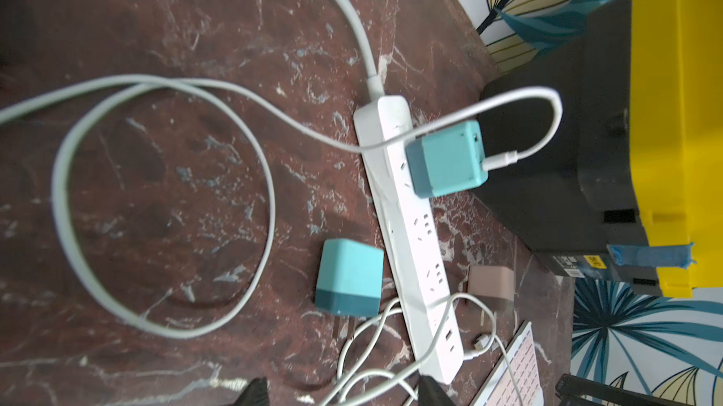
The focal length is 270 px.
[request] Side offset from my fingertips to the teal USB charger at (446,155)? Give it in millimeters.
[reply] Roughly 72mm right for the teal USB charger at (446,155).
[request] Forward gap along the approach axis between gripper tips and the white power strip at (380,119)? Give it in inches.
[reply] About 5.5in along the axis.
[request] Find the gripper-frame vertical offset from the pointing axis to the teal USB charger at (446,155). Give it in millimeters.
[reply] The up/down offset of the teal USB charger at (446,155) from the tool axis, in gripper coordinates, is 52mm up.
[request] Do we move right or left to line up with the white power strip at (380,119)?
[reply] Easy: right.
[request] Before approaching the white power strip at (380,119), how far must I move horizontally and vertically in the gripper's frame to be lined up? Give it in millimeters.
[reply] The in-plane displacement from the gripper axis to the white power strip at (380,119) amounts to 28mm right and 72mm up.
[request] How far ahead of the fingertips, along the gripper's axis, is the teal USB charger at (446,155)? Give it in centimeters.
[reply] Roughly 12.3cm ahead of the tips.
